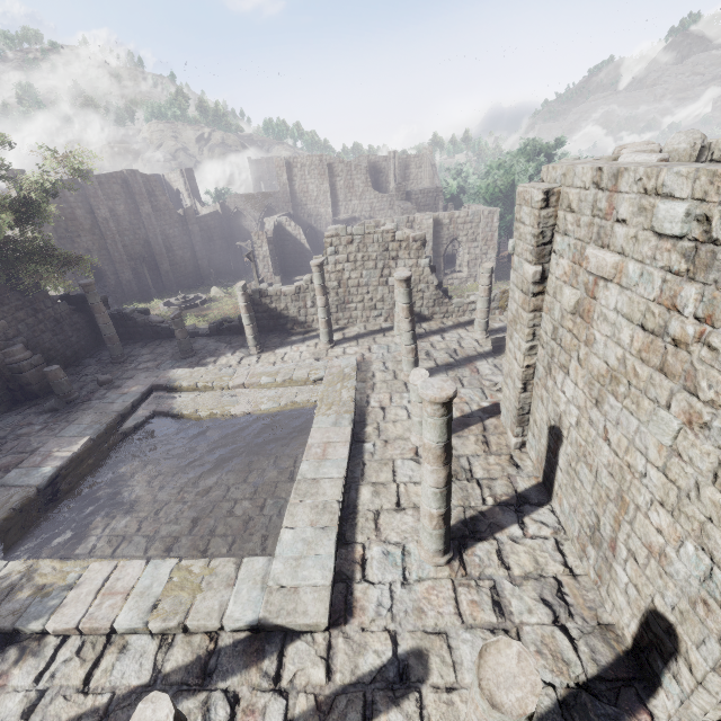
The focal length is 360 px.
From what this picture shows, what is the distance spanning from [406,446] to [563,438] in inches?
164

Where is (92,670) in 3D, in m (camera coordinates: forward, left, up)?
(6.02, 4.47, -5.19)

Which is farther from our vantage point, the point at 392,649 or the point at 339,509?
the point at 339,509

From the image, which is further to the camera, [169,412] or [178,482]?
[169,412]

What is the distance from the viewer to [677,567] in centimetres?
469

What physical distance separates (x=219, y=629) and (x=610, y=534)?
6939 millimetres

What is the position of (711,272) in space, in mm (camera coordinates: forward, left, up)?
(3984, -3879, 977)

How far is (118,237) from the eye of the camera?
3556 cm

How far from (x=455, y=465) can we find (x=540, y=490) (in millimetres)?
2030

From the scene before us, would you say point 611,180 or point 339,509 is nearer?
point 611,180

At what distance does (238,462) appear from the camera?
1072 cm

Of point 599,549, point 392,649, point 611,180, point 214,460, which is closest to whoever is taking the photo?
point 611,180

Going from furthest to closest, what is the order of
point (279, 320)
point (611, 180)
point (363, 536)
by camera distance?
point (279, 320), point (363, 536), point (611, 180)

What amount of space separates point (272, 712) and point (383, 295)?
51.6 feet

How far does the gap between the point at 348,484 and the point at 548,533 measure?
4592 mm

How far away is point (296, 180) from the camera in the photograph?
44625 millimetres

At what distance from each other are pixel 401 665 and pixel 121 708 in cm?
438

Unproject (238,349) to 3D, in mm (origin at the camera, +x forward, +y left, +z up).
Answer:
(17656, 5987, 524)

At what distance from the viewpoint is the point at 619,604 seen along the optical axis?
596cm

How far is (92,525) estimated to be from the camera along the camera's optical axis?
29.7ft

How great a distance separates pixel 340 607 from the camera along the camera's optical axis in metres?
6.61

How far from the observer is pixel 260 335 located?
62.7ft

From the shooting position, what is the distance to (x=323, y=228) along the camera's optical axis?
46.8 meters
